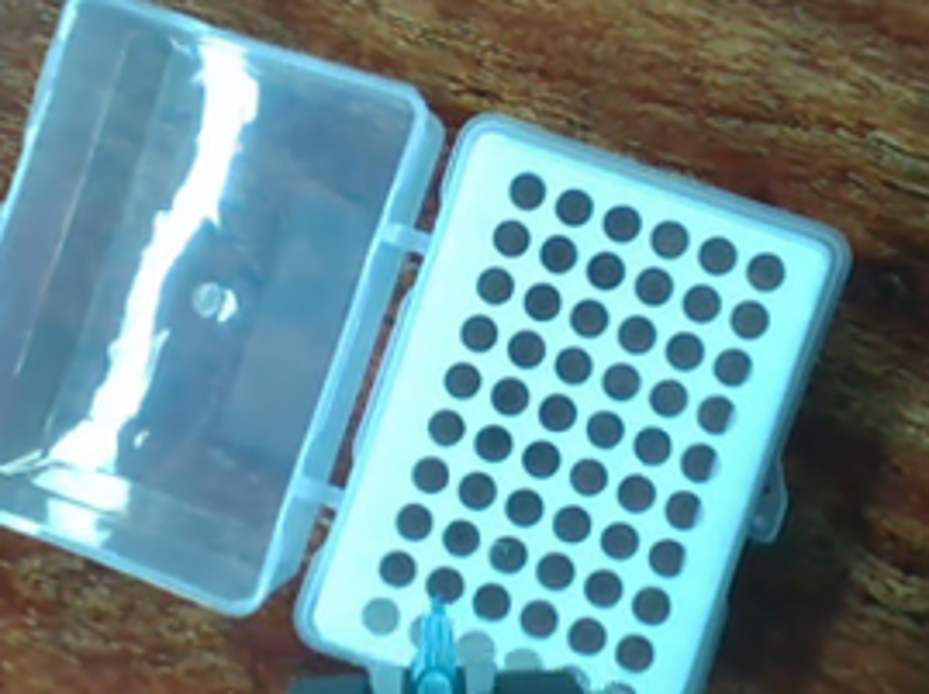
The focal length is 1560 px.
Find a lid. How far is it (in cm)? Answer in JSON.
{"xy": [191, 260], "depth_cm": 38.2}
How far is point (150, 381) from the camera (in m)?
0.382
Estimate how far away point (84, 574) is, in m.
0.386
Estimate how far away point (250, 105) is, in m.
0.380
